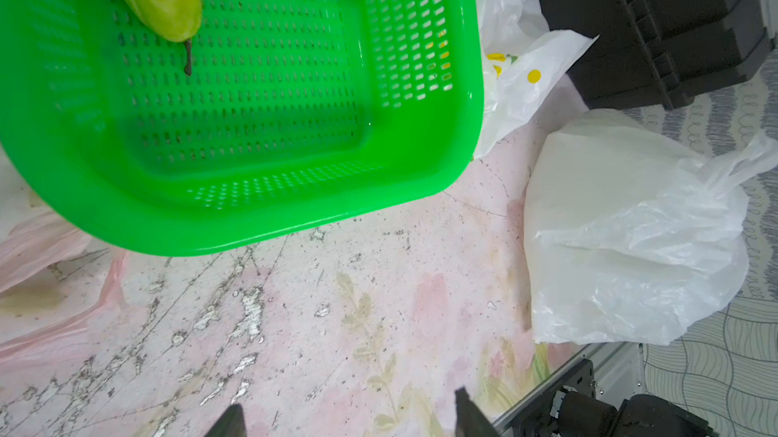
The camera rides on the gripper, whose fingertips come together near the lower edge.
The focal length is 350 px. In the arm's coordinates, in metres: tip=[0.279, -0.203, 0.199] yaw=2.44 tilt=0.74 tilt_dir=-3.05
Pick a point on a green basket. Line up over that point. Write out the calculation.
Green basket: pixel (322, 120)
Where the gripper would land: (212, 309)
Gap right in the picture: about 0.083 m
Gap up in the picture: about 0.140 m
Picture right, in the arm's axes = (cos(yaw), sin(yaw)) = (cos(2.44), sin(2.44)) = (-0.764, 0.645)
Picture up, in the arm's axes = (-sin(yaw), cos(yaw)) = (-0.645, -0.764)
Move = gap right * picture right + gap up * picture up = 0.083 * (-0.764, 0.645) + 0.140 * (-0.645, -0.764) = (-0.154, -0.053) m
New position = tip + move = (0.279, -0.203) + (-0.154, -0.053) = (0.125, -0.256) m
Distance to move = sqrt((-0.154)^2 + (-0.053)^2) = 0.163 m
Lined up before the move (within 0.02 m)? 0.163 >= 0.02, so no
